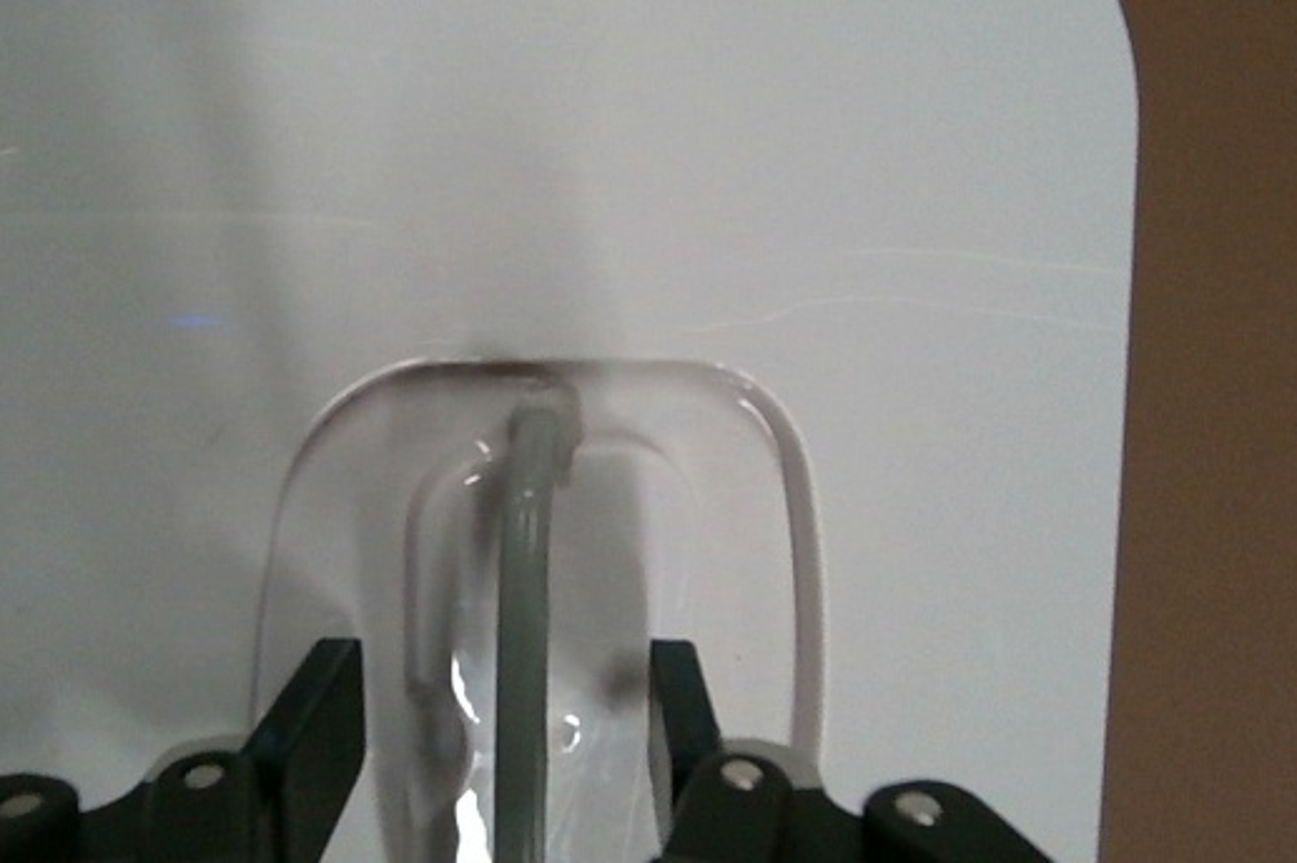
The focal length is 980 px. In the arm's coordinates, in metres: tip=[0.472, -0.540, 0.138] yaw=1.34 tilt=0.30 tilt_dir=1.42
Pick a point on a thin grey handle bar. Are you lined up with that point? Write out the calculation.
Thin grey handle bar: pixel (528, 598)
Where the gripper would land: (498, 724)
Offset right in the picture: about 0.002 m
Offset up in the picture: about 0.025 m
Picture right, in the arm's axes = (cos(yaw), sin(yaw)) = (cos(1.34), sin(1.34)) = (0.229, 0.973)
Picture up, in the arm's axes = (-sin(yaw), cos(yaw)) = (-0.973, 0.229)
Move = offset right * picture right + offset up * picture up = 0.002 * (0.229, 0.973) + 0.025 * (-0.973, 0.229) = (-0.024, 0.008) m
Goal = tip + move = (0.472, -0.540) + (-0.024, 0.008) = (0.448, -0.532) m
Distance to move = sqrt((-0.024)^2 + 0.008^2) = 0.025 m
Lined up (within 0.02 m)? 0.025 >= 0.02, so no
